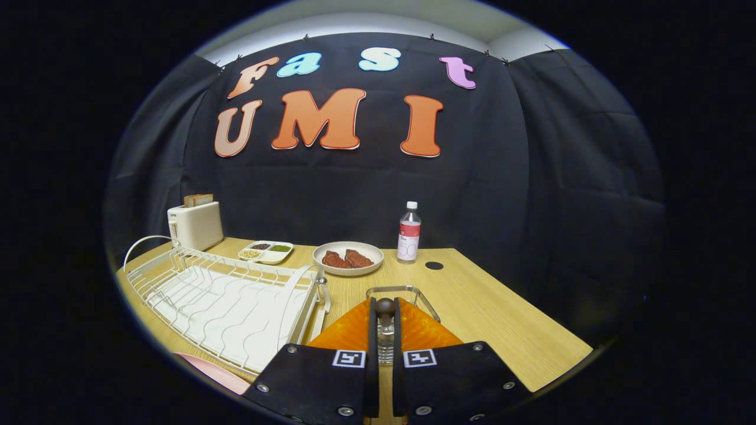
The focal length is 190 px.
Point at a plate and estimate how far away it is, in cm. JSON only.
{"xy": [337, 247], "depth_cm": 56.4}
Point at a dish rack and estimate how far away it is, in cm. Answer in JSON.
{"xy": [237, 304], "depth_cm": 22.2}
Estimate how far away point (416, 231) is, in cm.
48.7
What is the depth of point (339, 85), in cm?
55.6
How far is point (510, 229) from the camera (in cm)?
67.1
